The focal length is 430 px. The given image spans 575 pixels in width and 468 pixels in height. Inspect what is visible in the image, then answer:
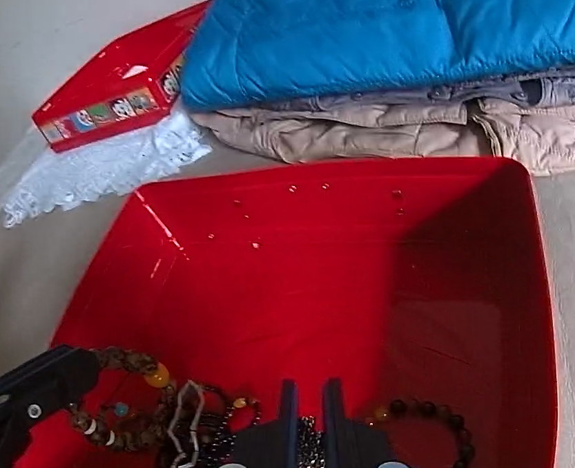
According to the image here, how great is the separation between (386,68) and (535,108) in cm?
11.2

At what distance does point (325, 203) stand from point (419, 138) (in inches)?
3.91

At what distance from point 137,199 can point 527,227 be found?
0.240 m

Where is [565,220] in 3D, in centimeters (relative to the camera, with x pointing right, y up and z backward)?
(17.5, 1.3, -22.7)

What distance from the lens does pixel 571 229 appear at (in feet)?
0.729

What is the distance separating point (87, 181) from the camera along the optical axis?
433mm

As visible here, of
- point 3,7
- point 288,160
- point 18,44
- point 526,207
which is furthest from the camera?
point 18,44

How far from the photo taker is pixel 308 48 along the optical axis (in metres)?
0.313

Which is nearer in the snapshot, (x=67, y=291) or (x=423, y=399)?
(x=423, y=399)

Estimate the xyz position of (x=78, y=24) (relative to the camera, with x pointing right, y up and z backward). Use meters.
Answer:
(-0.377, 0.387, -0.634)

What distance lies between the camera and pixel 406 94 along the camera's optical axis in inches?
12.54

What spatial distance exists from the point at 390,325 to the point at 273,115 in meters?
0.217

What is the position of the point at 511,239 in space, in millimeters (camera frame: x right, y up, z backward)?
(117, -1, -201)

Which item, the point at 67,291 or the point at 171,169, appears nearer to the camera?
the point at 67,291

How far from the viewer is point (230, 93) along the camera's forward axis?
35.5 centimetres

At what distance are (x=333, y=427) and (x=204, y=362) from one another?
175 mm

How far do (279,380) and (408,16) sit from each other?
26.9cm

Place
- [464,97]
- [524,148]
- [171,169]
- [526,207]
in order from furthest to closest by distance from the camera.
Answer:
[171,169] > [464,97] > [524,148] > [526,207]

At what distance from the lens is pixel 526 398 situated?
153mm

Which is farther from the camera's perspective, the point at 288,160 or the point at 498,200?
the point at 288,160

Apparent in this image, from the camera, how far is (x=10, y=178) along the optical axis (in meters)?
0.633

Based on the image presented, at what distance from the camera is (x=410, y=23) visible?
0.918 ft

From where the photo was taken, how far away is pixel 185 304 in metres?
0.288
